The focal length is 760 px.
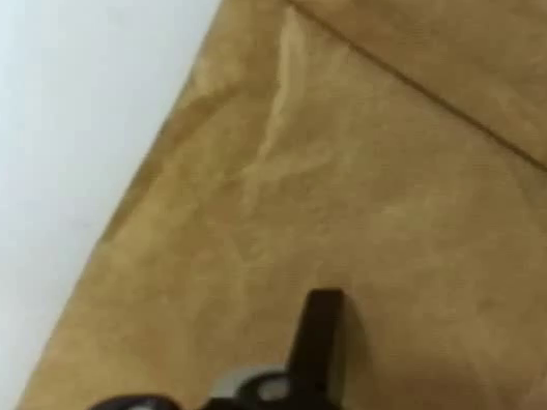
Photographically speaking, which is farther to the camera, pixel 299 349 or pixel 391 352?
pixel 391 352

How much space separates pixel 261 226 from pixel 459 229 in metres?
0.04

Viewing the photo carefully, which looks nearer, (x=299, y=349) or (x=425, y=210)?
(x=299, y=349)

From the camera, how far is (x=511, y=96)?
0.14 m

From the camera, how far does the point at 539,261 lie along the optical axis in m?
0.15

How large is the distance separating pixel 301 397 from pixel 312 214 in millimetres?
46

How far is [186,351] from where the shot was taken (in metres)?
0.16

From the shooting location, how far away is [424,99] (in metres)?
0.14

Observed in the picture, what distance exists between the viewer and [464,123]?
145 millimetres

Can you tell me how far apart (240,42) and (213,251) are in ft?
0.13

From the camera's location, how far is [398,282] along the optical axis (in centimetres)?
15.5

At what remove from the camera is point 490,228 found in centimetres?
15.2

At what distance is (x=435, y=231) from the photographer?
15.2 centimetres

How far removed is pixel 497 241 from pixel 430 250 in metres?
0.01

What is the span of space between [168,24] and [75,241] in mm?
47

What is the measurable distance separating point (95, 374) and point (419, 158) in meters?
0.08

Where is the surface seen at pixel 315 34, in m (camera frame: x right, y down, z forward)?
(0.008, -0.031, 0.141)

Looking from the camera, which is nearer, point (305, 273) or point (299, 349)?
point (299, 349)

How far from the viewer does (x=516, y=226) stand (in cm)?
15.2

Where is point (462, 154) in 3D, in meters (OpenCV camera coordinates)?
(0.037, -0.010, 0.147)

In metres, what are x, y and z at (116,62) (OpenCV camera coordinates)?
(-0.028, -0.026, 0.147)
